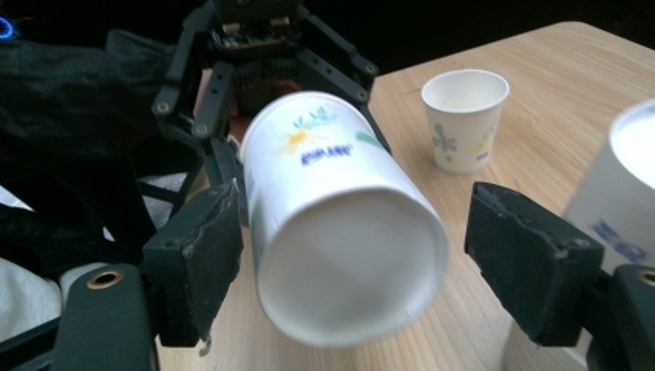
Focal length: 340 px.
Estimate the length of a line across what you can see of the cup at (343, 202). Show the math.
Actual size ≈ 8.7 cm
Endpoints: (330, 94), (362, 342)
Size in the image = √((362 - 330)² + (342 - 94)²) = 250 px
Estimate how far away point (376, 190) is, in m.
0.08
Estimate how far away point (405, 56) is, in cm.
88.6
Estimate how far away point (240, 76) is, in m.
0.18
